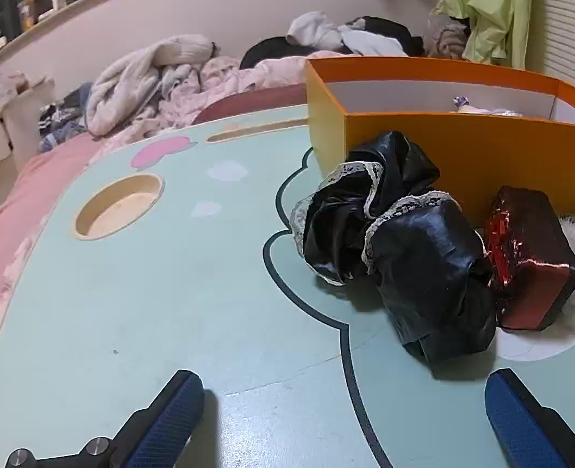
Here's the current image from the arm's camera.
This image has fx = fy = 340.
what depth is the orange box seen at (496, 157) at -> 12.9 centimeters.
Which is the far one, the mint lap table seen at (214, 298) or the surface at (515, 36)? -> The surface at (515, 36).
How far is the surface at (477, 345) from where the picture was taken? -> 9.3 centimeters.
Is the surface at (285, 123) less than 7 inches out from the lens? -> No.
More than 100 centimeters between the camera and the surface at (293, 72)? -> No.
